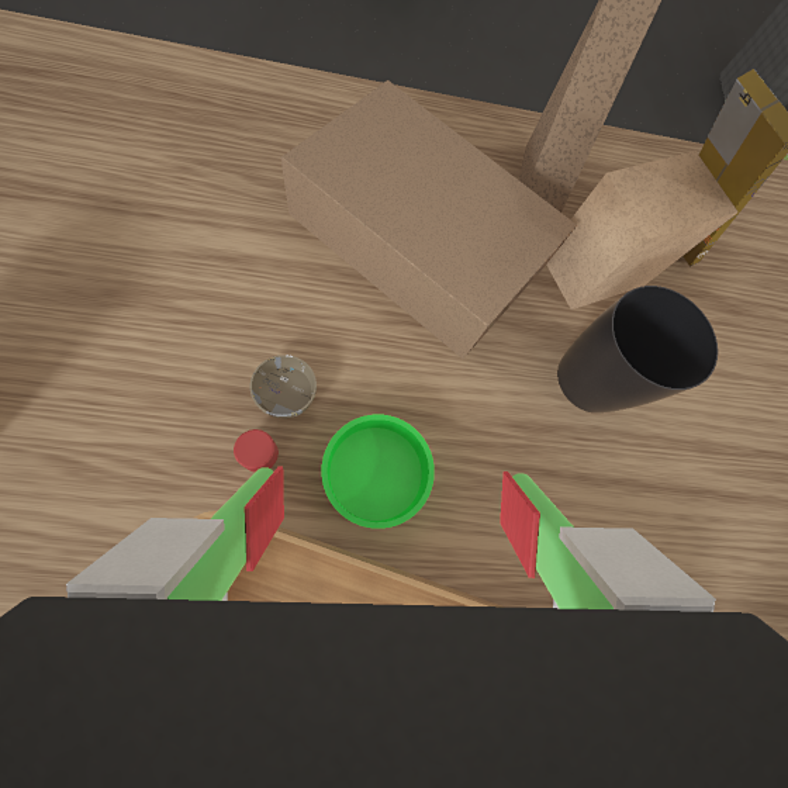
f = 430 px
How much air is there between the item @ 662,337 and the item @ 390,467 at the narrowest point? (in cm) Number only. 13
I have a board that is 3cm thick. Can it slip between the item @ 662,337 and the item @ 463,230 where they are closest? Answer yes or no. yes
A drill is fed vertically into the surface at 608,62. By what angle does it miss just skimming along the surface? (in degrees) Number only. 36
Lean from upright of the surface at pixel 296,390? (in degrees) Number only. 90
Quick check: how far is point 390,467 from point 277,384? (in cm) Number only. 11
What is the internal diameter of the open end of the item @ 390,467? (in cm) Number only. 7
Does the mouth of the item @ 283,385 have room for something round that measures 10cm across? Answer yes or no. no
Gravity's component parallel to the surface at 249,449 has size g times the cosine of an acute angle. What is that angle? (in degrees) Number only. 90
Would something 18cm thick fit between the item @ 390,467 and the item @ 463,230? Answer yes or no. no
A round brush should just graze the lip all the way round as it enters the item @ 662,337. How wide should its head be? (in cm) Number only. 8
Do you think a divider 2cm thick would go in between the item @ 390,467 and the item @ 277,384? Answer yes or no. yes
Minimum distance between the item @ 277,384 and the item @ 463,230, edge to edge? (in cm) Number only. 10
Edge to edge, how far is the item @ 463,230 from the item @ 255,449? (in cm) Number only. 16
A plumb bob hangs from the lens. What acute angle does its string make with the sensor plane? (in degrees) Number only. 71
